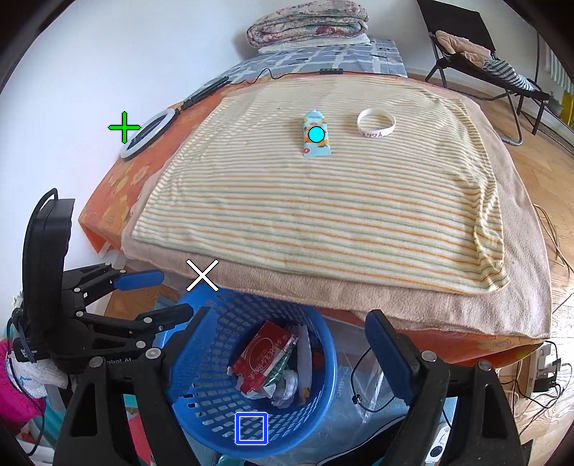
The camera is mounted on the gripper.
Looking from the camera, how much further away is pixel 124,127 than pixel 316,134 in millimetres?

Around 323 mm.

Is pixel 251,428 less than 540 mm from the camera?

Yes.

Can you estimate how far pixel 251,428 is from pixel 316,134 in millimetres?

Around 459 mm.

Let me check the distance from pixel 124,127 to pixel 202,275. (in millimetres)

Around 861 mm.

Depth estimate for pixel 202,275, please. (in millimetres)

Around 248 mm.

